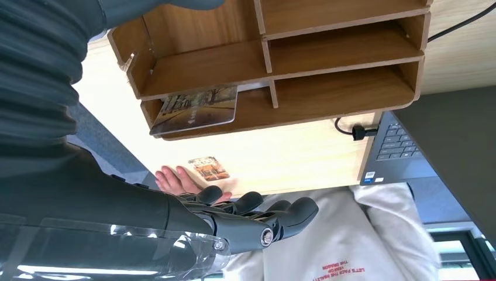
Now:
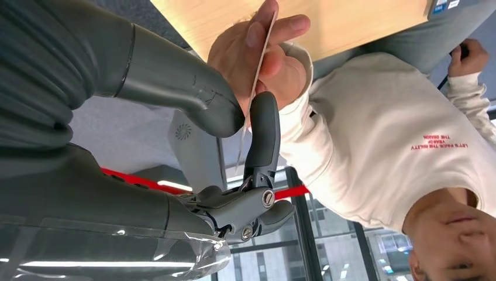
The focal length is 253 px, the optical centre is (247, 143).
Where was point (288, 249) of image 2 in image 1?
out of view
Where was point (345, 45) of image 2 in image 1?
[291, 188]
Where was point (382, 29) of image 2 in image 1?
[323, 183]
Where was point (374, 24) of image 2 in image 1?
[315, 179]
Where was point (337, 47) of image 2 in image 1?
[284, 189]
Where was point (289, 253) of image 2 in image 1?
out of view
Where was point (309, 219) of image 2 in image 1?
out of view
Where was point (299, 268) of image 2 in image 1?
out of view
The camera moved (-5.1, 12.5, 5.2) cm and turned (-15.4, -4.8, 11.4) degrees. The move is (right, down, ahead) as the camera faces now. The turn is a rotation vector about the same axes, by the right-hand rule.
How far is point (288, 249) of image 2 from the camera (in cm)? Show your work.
In image 1: out of view, so can't triangulate
Depth: about 289.9 cm
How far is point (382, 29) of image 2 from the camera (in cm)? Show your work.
In image 1: (323, 183)
Lens distortion: small
With the camera's turn undone = (323, 183) rotated by (15.4, 4.8, -11.4) degrees = (347, 97)
Disparity in y = 97 - 29 = 68 px
Pixels from centre = 97 - 143 = -46 px
Depth = (focal length * move down - pixels from centre * move ahead) / disparity = (253 * 12.5 - (-46) * 5.2) / 68 = (3162.5 - (-239.2)) / 68 = 3401.7 / 68 = 50.0 cm
